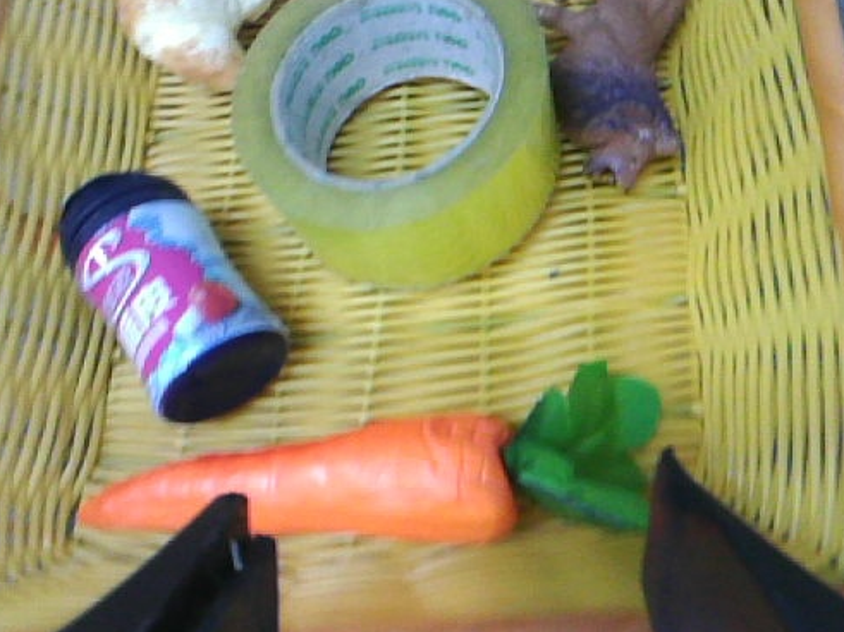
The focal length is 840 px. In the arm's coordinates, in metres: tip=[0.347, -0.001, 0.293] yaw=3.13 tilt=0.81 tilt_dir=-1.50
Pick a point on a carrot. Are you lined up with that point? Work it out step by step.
Carrot: at (415, 478)
Going straight down, the gripper lands at: (499, 628)
Offset right in the picture ≈ -0.024 m
Offset up in the picture ≈ 0.044 m
Picture right, in the arm's axes = (cos(yaw), sin(yaw)) = (cos(3.13), sin(3.13)) = (-1.000, 0.012)
Picture up, in the arm's axes = (-sin(yaw), cos(yaw)) = (-0.012, -1.000)
Move = offset right × picture right + offset up × picture up = -0.024 × (-1.000, 0.012) + 0.044 × (-0.012, -1.000) = (0.023, -0.044) m
New position = tip + move = (0.347, -0.001) + (0.023, -0.044) = (0.370, -0.045) m
Length of the move = √(0.023² + (-0.044)²) = 0.050 m
Lined up (within 0.02 m)? 0.050 ≥ 0.02, so no
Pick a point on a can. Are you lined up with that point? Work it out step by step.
Can: at (205, 340)
Going straight down, the gripper lands at: (499, 628)
Offset right in the picture ≈ -0.087 m
Offset up in the picture ≈ 0.086 m
Picture right, in the arm's axes = (cos(yaw), sin(yaw)) = (cos(3.13), sin(3.13)) = (-1.000, 0.012)
Picture up, in the arm's axes = (-sin(yaw), cos(yaw)) = (-0.012, -1.000)
Move = offset right × picture right + offset up × picture up = -0.087 × (-1.000, 0.012) + 0.086 × (-0.012, -1.000) = (0.086, -0.087) m
New position = tip + move = (0.347, -0.001) + (0.086, -0.087) = (0.433, -0.088) m
Length of the move = √(0.086² + (-0.087)²) = 0.122 m
Lined up (within 0.02 m)? 0.122 ≥ 0.02, so no
